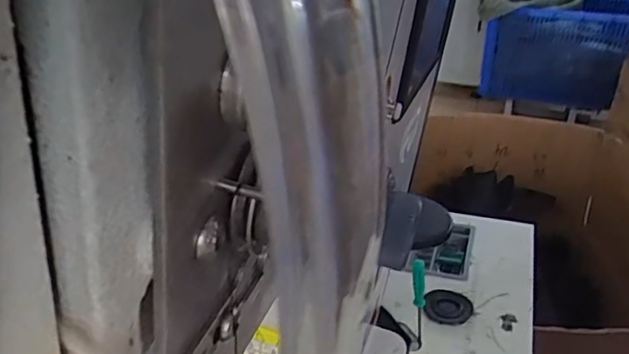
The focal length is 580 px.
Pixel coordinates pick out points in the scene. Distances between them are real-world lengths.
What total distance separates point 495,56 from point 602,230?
1687 mm

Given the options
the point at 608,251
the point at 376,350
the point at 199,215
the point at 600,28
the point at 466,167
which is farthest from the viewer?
the point at 600,28

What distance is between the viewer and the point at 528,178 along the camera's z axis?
137.5 cm

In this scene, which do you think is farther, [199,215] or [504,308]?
[504,308]

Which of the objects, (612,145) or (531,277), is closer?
(531,277)

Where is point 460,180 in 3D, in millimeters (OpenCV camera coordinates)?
(353, 7, 1414)

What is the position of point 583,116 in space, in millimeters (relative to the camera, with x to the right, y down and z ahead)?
(1172, -262, 2547)

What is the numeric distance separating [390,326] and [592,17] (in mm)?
2214

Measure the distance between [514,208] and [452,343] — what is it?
32.43 inches

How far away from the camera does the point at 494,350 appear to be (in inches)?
22.29

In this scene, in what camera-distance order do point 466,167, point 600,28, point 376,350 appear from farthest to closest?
point 600,28, point 466,167, point 376,350

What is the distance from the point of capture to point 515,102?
271.4 cm

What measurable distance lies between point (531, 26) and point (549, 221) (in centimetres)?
146.8

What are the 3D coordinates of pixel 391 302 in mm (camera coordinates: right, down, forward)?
(81, 133, 616)

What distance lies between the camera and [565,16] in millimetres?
2516

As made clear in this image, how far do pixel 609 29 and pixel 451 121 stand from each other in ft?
4.566

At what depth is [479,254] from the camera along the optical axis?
0.693 meters

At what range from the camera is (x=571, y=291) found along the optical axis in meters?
1.230

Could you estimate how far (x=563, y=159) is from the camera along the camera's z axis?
53.66 inches

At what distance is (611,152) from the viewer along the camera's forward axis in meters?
1.346

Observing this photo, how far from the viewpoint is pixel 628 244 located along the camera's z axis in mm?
1182

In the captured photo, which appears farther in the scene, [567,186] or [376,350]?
[567,186]

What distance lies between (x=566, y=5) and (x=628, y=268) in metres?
1.786
